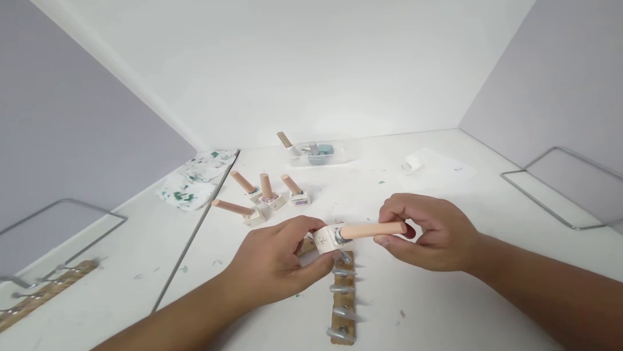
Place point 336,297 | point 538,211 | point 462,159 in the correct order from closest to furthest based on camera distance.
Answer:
1. point 336,297
2. point 538,211
3. point 462,159

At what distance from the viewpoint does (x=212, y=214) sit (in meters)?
0.347

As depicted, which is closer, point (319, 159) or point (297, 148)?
point (319, 159)

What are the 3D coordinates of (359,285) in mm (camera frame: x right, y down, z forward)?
(58, 179, 204)

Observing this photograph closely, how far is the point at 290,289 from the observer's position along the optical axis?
0.489 ft

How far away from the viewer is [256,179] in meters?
0.413

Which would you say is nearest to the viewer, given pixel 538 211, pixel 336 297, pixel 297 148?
pixel 336 297

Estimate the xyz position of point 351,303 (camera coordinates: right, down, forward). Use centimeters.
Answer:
(4.4, 19.1, 18.6)

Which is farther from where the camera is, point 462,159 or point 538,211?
point 462,159

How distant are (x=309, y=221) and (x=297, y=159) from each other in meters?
0.289

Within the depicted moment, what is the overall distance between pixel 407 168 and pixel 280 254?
322mm

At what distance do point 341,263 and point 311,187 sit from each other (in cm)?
18.4

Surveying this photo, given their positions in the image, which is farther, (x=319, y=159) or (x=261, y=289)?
(x=319, y=159)

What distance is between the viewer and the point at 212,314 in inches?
6.02

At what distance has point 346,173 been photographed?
37.3 centimetres

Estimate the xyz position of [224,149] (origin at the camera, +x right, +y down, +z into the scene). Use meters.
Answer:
(-0.221, -0.087, 0.509)

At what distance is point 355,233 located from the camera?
0.513 ft

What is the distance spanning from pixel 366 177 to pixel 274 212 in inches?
7.67

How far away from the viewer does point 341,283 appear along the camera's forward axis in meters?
0.204

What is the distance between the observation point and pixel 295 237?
16.1cm

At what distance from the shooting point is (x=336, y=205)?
1.022 ft

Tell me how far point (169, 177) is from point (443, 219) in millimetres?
481

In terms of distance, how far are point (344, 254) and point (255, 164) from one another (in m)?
0.333
